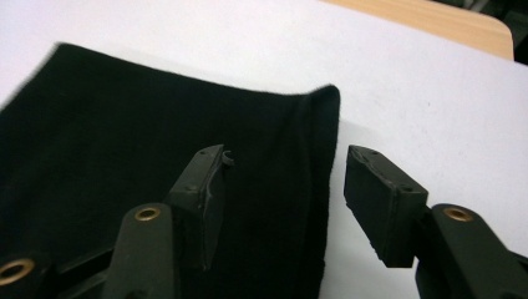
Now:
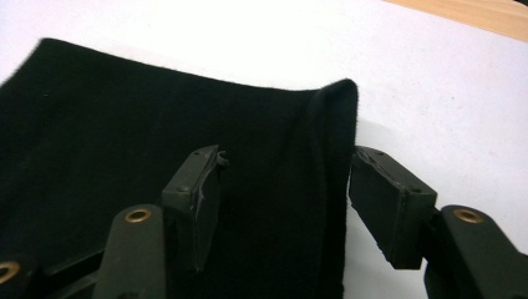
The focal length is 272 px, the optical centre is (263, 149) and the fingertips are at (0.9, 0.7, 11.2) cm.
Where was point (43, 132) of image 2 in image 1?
[59, 128]
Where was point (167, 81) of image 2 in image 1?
[172, 84]
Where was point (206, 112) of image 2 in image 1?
[206, 112]
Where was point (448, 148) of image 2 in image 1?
[423, 148]
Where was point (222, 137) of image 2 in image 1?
[221, 135]
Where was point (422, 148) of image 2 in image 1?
[400, 148]
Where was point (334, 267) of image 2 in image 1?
[316, 243]
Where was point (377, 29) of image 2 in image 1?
[363, 40]
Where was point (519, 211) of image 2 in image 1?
[490, 208]
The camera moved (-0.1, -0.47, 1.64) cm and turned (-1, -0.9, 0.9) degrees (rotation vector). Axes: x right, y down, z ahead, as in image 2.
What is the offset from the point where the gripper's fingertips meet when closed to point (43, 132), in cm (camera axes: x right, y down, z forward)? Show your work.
Same point in image 1: (59, 128)
Lens distortion: small
With the camera's turn undone = (59, 128) rotated by (1, 0.9, -0.9) degrees = (65, 127)
Parallax in x = 65 − 43 = 22 px
Pixels from centre = 65 − 263 = -198 px
Depth = (focal length × move right − pixels from centre × move ahead) / parallax = (272 × (-0.1) − (-198) × 1.64) / 22 = (-27.2 − (-324.72)) / 22 = 297.52 / 22 = 13.5 cm
Right of the camera = (x − centre x) × depth / focal length = (43 − 263) × 13.5 / 272 = -10.9 cm
Down from the camera = (y − centre y) × depth / focal length = (132 − 149) × 13.5 / 272 = -0.8 cm
Offset = (right, down, depth) − fingertips = (-10.9, -0.8, 13.5) − (0.9, 0.7, 11.2) = (-11.8, -1.5, 2.3) cm
Between the fingers? no
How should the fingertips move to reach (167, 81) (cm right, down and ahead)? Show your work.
Same point in image 1: (172, 84)
Lens distortion: small
With the camera's turn undone = (172, 84) rotated by (1, 0.9, -0.9) degrees = (175, 81)
Parallax in x = 175 − 167 = 8 px, too small to triangulate
Depth by eye ≈ 16.6 cm
Right of the camera = (x − centre x) × depth / focal length = (167 − 263) × 16.6 / 272 = -5.9 cm
Down from the camera = (y − centre y) × depth / focal length = (81 − 149) × 16.6 / 272 = -4.2 cm
Offset = (right, down, depth) − fingertips = (-5.9, -4.2, 16.6) − (0.9, 0.7, 11.2) = (-6.8, -4.9, 5.4) cm
Between the fingers? no
